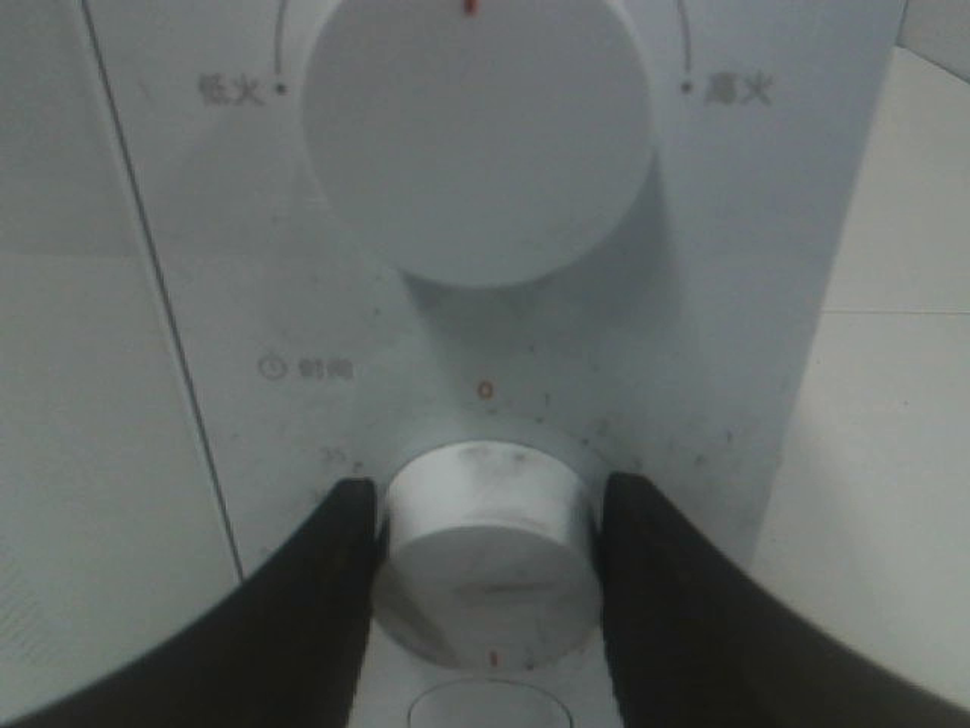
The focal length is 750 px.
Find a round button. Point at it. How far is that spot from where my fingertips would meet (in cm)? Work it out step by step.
Where the fingertips would meet: pixel (486, 532), depth ~ 12.0 cm
Round button: pixel (476, 132), depth ~ 7.6 cm
Forward = object depth - fingertip depth = 7.6 - 12.0 = -4.4 cm
Right of the fingertips ~ -0.1 cm
Down from the fingertips ~ -5.2 cm
Straight-line distance = sqrt(forward**2 + right**2 + down**2) = sqrt((-4.4)**2 + (-0.1)**2 + (-5.2)**2) = 6.8 cm
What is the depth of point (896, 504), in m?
0.28
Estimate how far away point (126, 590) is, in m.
0.15
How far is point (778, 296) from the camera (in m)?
0.10
